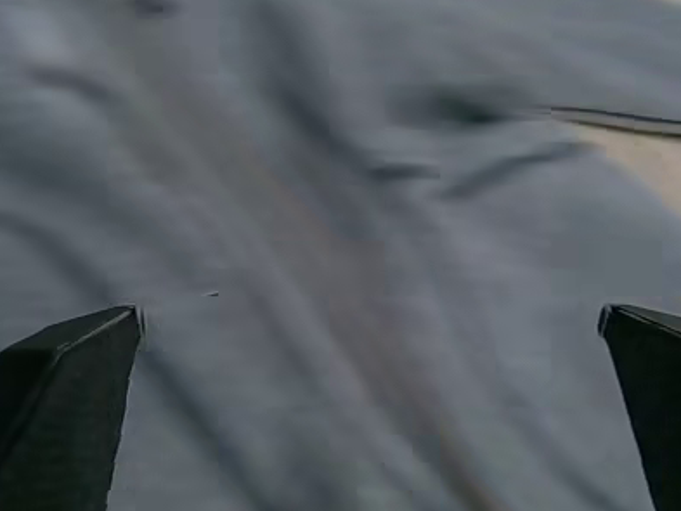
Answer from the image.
Which one's nearer, the spot at <33, 414> or the spot at <475, 345>? spot at <33, 414>
The spot at <378, 236> from the spot at <662, 149>, distance? (Unit: inches) Leave out the unit. 7.8
So how much further back is the spot at <662, 149> than the spot at <512, 293>, then? (Unit: inches) Leave out the unit. 5.0
I'm trying to tell which is farther from the camera, the spot at <668, 383> or the spot at <378, 236>. spot at <378, 236>
How far from the camera would you say the spot at <496, 234> is? (Unit: inches) Leave out the unit. 8.7
What distance separates the spot at <512, 293> from the spot at <496, 234>? (Unit: inches) Leave out the unit. 0.9
For the log: distance between the spot at <475, 345> and the spot at <33, 414>? (Unit: inches) Leave out the unit. 5.4
